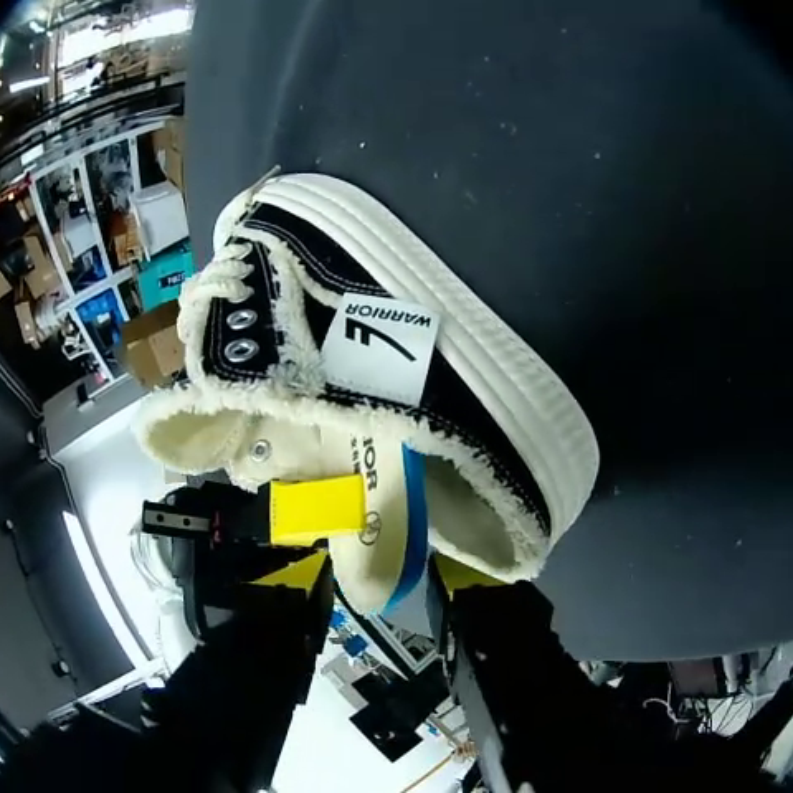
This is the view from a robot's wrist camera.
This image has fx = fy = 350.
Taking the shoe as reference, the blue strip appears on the right side in the photo.
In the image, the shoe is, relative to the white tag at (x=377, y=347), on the left.
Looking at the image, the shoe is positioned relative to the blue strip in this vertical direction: up.
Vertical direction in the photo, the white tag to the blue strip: down.
